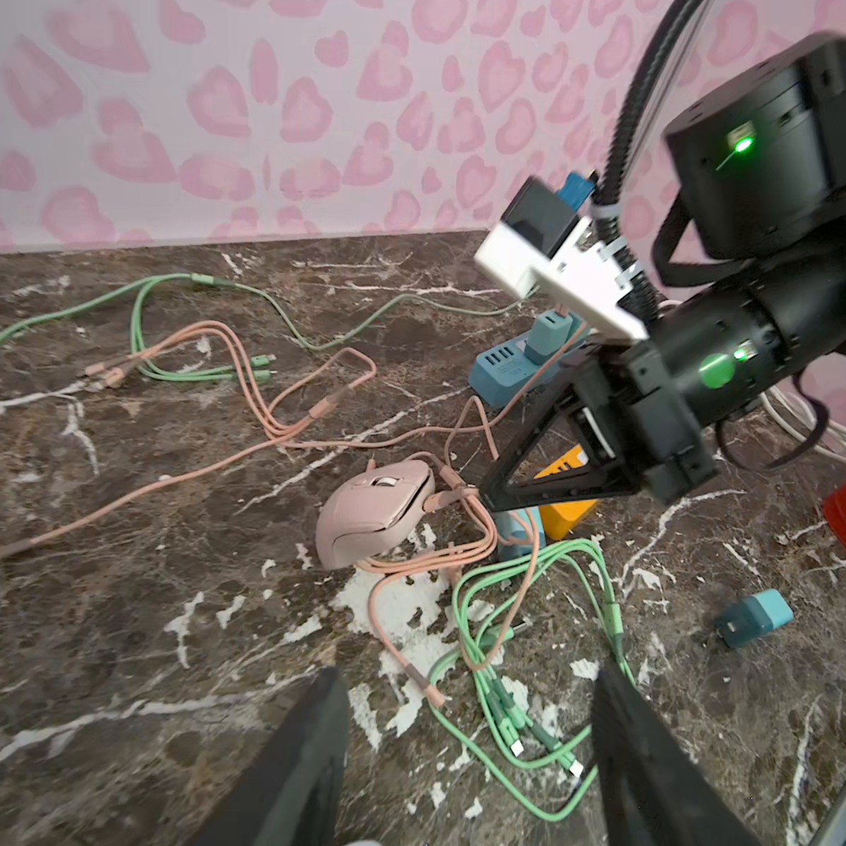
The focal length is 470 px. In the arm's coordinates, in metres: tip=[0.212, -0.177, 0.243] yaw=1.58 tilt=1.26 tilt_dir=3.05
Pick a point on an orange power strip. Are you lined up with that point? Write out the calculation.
Orange power strip: at (553, 521)
Spot straight below the gripper: (348, 830)
Offset right in the image ≈ 0.138 m
Offset up in the image ≈ 0.195 m
Image right, in the arm's axes = (cos(yaw), sin(yaw)) = (cos(1.58), sin(1.58)) = (-0.009, 1.000)
Image up, in the arm's axes = (-sin(yaw), cos(yaw)) = (-1.000, -0.009)
Move = offset right × image right + offset up × image up = 0.138 × (-0.009, 1.000) + 0.195 × (-1.000, -0.009) = (-0.196, 0.136) m
Target = tip + move = (0.212, -0.177) + (-0.196, 0.136) = (0.016, -0.041) m
Distance to move = √((-0.196)² + 0.136²) = 0.239 m
Lined up (within 0.02 m)? 0.239 ≥ 0.02, so no
